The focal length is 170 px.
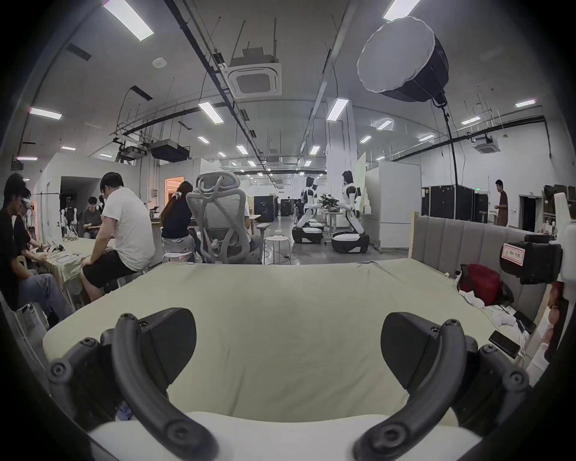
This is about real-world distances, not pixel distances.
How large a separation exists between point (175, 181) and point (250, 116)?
420.9 centimetres

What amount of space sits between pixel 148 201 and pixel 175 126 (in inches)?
132.50

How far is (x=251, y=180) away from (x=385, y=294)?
25.554 feet

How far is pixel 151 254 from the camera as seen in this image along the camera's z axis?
44.15 inches

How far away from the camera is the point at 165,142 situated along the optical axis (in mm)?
4584

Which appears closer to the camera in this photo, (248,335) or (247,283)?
(248,335)

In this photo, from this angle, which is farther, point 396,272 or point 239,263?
point 239,263

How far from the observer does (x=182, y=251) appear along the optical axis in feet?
4.80

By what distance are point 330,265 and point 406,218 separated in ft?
8.95

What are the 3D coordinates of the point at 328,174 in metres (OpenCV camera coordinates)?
(1.429, -2.048, 5.868)

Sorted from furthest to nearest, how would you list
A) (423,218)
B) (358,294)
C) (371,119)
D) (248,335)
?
1. (371,119)
2. (423,218)
3. (358,294)
4. (248,335)

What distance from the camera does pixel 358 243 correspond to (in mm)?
2917

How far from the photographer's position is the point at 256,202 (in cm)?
731.1

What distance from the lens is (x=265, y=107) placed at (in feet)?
18.55

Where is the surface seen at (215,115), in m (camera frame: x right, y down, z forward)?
(-1.933, -3.059, 3.597)

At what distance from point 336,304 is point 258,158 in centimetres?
800.8

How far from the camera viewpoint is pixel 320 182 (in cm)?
753.2

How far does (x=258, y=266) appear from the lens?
3.676 ft

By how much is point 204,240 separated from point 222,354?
1.11 metres

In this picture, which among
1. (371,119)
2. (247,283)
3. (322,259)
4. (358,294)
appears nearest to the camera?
(358,294)

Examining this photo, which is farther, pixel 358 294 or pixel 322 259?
pixel 322 259

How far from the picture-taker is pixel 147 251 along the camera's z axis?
1.09 meters

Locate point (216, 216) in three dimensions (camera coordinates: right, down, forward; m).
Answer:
(-0.550, -0.113, 1.229)
